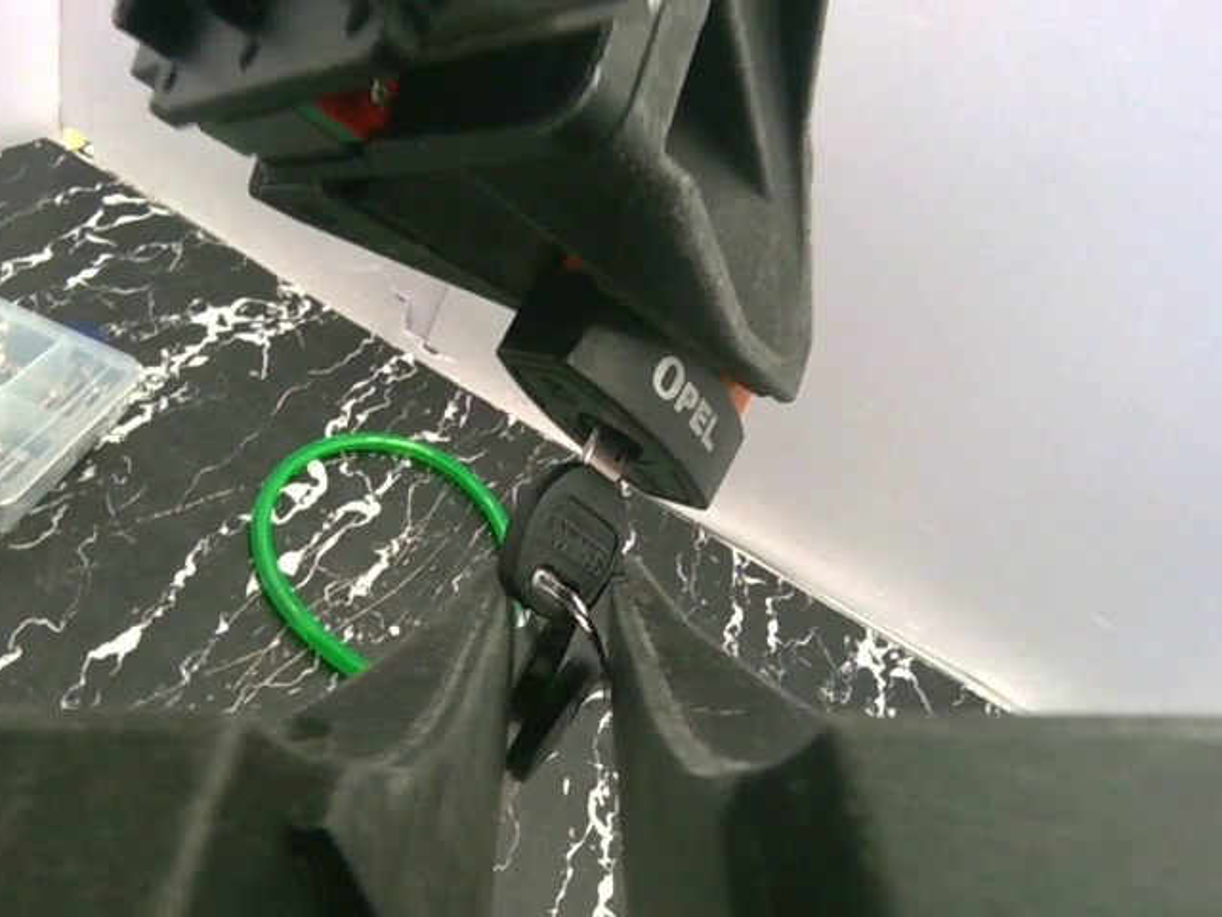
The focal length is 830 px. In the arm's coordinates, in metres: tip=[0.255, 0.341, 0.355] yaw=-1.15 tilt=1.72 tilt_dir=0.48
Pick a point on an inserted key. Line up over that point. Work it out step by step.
Inserted key: pixel (571, 533)
Where the gripper would land: (524, 564)
Gap right in the picture ≈ 0.000 m
Gap up in the picture ≈ -0.012 m (as if seen from straight overhead; perspective puts the point's pixel above the landing spot)
Picture right, in the arm's axes = (cos(yaw), sin(yaw)) = (cos(-1.15), sin(-1.15)) = (0.408, -0.913)
Picture up, in the arm's axes = (-sin(yaw), cos(yaw)) = (0.913, 0.408)
Move = gap right × picture right + gap up × picture up = 0.000 × (0.408, -0.913) + (-0.012) × (0.913, 0.408) = (-0.011, -0.005) m
New position = tip + move = (0.255, 0.341) + (-0.011, -0.005) = (0.244, 0.336) m
Distance to move = √((-0.011)² + (-0.005)²) = 0.012 m
Lined up before the move (within 0.02 m)? 0.012 < 0.02, so yes
